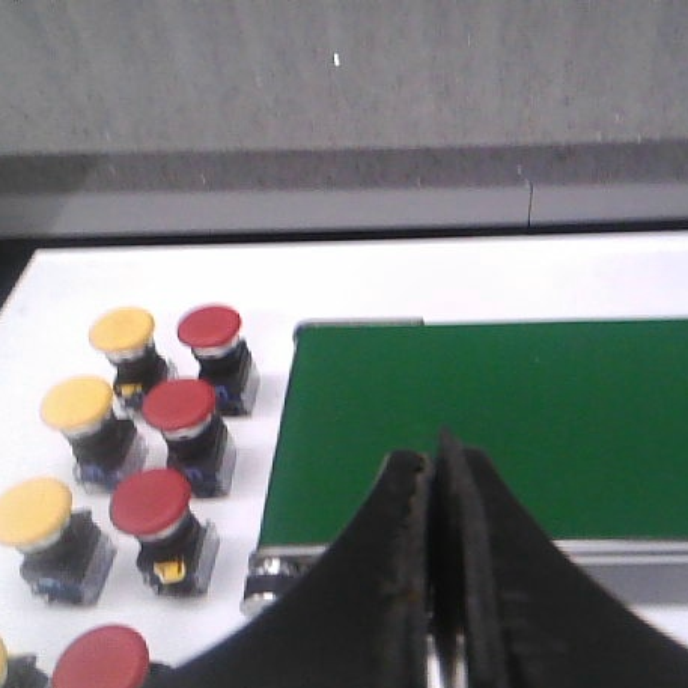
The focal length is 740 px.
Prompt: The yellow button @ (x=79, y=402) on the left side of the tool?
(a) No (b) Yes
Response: (b)

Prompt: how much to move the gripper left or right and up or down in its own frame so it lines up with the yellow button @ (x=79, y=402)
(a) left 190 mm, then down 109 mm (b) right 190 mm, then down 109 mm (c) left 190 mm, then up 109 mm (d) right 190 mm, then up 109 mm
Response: (a)

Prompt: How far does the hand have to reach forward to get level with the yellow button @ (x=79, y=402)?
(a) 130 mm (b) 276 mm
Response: (b)

